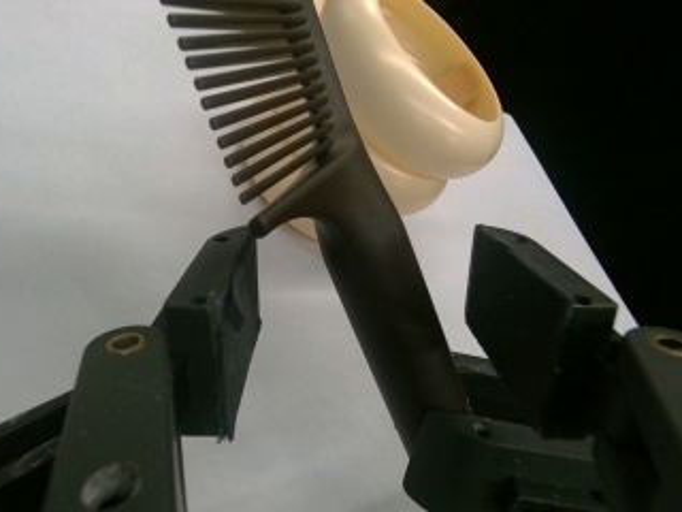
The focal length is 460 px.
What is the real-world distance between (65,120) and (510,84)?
4.295 ft

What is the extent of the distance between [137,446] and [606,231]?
1.263m

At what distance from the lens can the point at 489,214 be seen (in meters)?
0.413

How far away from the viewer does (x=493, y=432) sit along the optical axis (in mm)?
85

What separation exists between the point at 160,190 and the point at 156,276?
43 mm

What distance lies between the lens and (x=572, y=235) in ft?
1.732

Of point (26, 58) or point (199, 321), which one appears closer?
point (199, 321)

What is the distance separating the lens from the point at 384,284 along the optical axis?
100 mm

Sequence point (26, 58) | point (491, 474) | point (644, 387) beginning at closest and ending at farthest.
point (644, 387) < point (491, 474) < point (26, 58)

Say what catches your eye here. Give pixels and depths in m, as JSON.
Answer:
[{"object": "cream cup", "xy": [420, 97], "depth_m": 0.183}, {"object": "comb", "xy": [367, 244], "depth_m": 0.101}]

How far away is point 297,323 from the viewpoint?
214 millimetres

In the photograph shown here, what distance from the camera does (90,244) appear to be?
167 millimetres

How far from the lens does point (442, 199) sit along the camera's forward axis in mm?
374

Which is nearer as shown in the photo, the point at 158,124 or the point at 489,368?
the point at 489,368

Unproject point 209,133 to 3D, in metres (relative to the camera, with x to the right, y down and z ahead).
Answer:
(-0.068, -0.064, 0.237)

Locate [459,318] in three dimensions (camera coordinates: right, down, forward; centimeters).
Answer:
(7.6, 4.1, 30.3)

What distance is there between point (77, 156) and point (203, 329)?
0.487 feet

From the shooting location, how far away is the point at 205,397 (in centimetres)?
7.5
